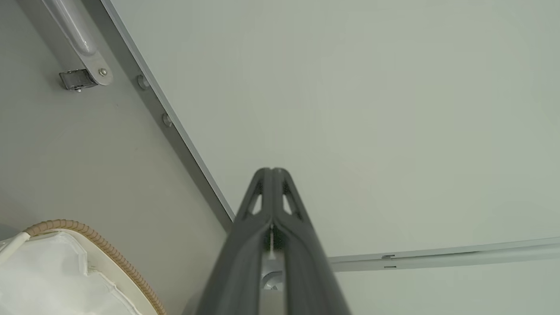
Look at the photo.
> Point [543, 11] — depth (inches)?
Estimated at 17.1 inches.
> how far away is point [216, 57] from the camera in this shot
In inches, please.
I'd say 22.6 inches.
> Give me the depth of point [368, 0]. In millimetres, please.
The depth is 479 millimetres.
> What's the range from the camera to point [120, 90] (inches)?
Looks like 24.5 inches.
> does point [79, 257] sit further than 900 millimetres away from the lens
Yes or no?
No.
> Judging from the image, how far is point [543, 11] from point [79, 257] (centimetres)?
Looks like 75.2 centimetres.
